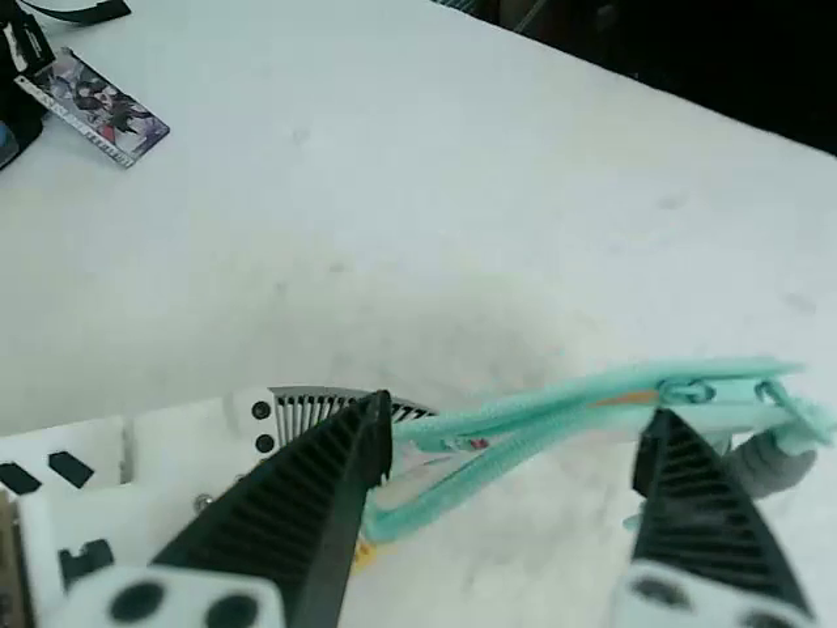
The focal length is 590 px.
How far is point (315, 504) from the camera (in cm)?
9.7
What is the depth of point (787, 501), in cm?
32.0
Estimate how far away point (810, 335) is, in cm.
36.7
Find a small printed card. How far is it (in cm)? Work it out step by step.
Pixel: (68, 85)
Endpoints: (44, 68), (150, 149)
Size in the image = sqrt((150 - 44)**2 + (149 - 68)**2) = 133 px
Real size ~ 9.8 cm
Distance from the camera = focal length * real size / size in the image = 590 * 9.8 / 133 = 43.5 cm
